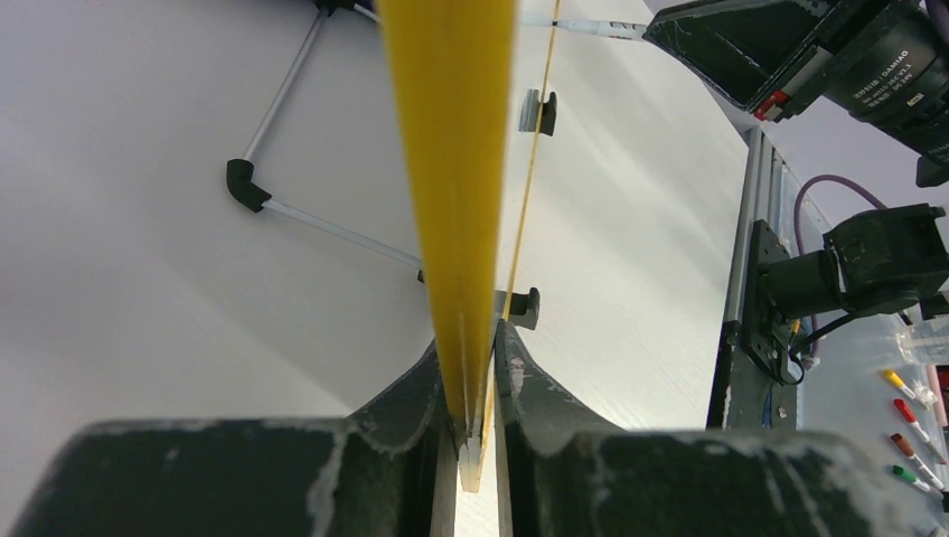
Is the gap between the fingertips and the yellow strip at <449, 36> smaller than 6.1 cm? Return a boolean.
False
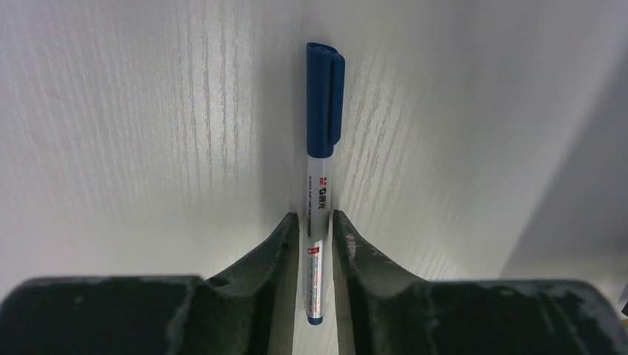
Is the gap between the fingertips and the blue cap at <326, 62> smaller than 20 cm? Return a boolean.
True
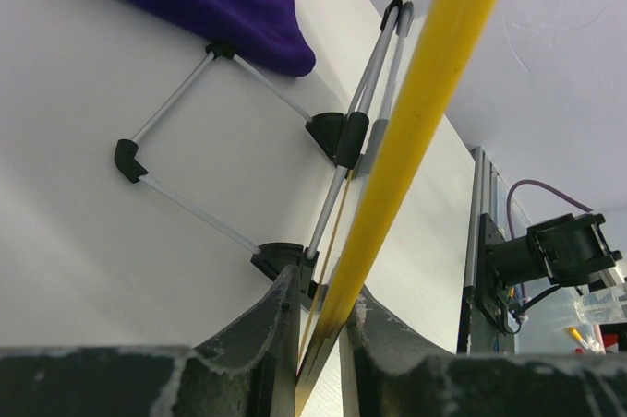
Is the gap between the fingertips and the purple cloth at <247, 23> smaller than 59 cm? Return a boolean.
True
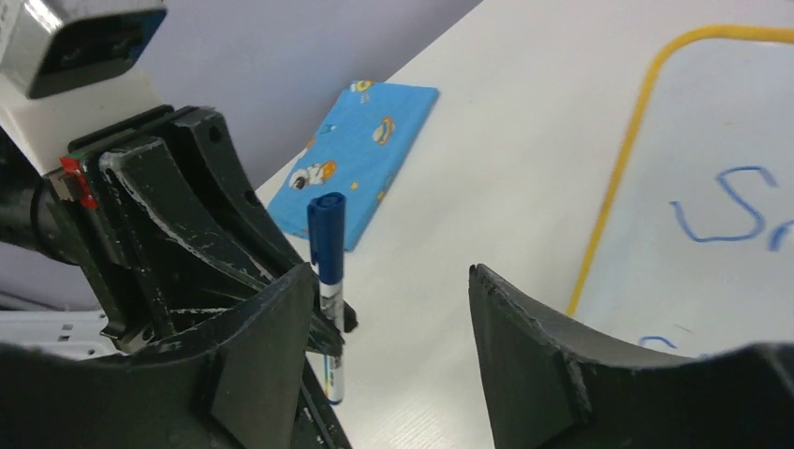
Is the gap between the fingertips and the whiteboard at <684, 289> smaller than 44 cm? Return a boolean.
True
